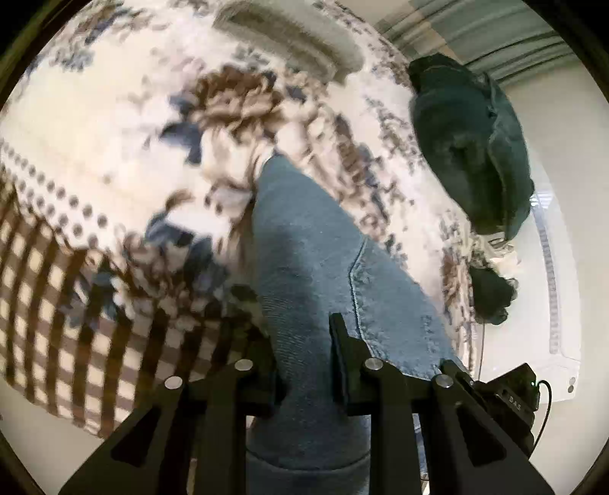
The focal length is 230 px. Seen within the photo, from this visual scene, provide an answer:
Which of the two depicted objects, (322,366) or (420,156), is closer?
(322,366)

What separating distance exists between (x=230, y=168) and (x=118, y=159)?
0.13 m

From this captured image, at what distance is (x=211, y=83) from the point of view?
0.24 metres

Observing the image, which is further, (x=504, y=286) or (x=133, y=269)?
(x=504, y=286)

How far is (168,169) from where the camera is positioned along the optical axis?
19.6 cm

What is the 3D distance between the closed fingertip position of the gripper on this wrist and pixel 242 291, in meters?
0.11

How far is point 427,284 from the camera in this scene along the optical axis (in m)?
0.41

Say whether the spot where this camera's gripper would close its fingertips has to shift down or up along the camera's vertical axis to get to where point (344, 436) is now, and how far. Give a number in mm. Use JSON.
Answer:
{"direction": "down", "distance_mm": 41}

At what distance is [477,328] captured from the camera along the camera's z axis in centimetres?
60.8

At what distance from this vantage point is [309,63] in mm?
305

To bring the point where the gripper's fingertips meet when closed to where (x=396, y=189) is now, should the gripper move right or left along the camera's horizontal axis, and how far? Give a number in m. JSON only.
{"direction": "right", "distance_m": 0.173}

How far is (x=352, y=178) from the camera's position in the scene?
352 millimetres

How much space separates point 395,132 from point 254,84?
0.34 metres

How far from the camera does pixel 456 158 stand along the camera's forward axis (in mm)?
489

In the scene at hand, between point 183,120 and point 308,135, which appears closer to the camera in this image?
point 183,120

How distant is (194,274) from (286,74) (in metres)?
0.36

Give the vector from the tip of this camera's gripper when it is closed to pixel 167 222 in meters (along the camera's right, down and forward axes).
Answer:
(-0.132, -0.067, 0.060)

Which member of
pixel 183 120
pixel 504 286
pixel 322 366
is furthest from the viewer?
pixel 504 286

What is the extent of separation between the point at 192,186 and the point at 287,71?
11.10 inches

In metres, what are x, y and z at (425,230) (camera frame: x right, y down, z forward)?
(0.249, -0.057, 0.448)

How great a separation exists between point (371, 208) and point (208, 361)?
0.32 metres

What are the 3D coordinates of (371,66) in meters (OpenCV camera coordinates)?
(0.197, -0.586, 0.522)

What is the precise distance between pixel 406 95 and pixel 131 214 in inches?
34.29

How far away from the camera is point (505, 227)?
56.6cm

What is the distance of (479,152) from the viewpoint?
0.44m

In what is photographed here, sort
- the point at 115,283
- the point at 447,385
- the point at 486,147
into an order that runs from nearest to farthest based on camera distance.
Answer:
the point at 447,385
the point at 115,283
the point at 486,147

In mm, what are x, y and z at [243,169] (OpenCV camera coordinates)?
(-73, -100, 245)
